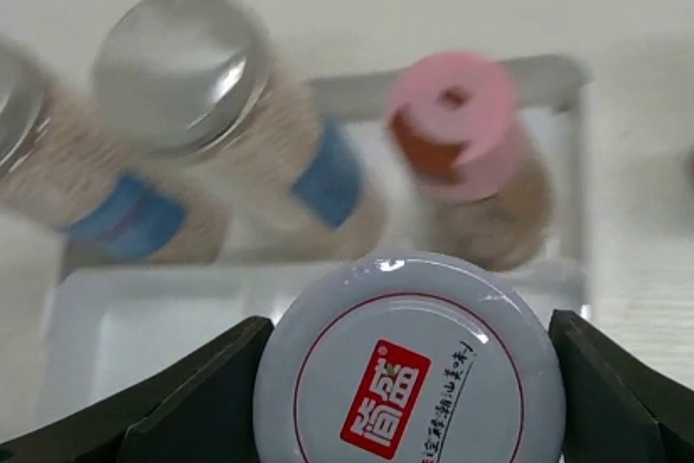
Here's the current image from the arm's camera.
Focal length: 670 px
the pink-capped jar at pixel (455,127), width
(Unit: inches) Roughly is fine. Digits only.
2
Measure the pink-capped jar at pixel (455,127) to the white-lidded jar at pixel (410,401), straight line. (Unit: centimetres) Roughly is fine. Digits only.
12
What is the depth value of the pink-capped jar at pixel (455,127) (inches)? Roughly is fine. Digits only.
9
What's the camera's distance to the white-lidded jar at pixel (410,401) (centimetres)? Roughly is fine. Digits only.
13
